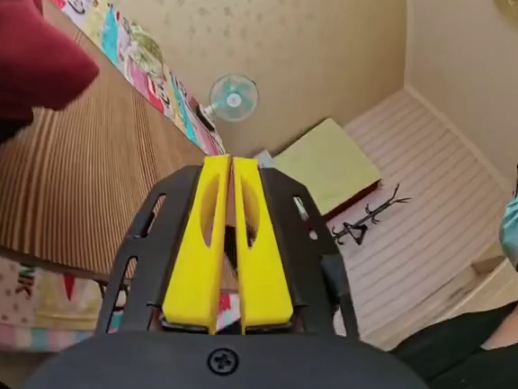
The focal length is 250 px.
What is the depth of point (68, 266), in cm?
37.4
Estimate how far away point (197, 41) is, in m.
2.015
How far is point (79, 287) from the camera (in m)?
0.377
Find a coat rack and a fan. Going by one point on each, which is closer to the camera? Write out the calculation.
Coat rack: pixel (358, 228), depth: about 284.6 cm
Fan: pixel (232, 96), depth: about 216.6 cm
Depths: 216.6 < 284.6
Closer: fan
